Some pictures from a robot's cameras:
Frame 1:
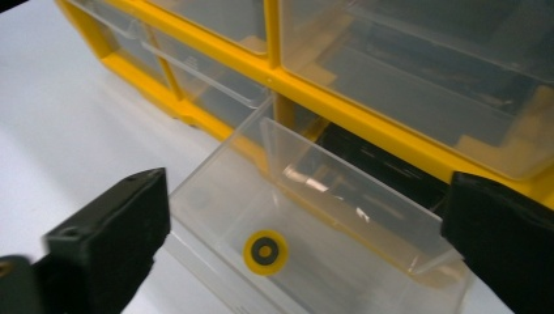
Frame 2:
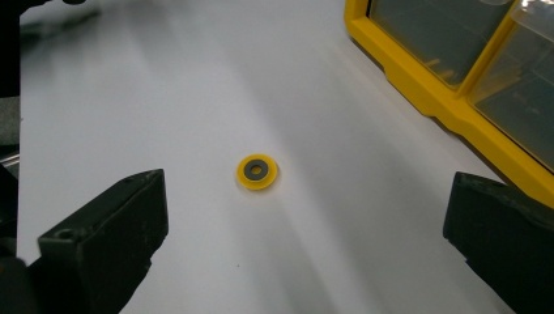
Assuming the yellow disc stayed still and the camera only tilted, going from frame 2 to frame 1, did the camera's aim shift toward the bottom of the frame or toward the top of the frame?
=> toward the top of the frame
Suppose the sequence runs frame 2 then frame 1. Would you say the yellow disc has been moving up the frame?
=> no
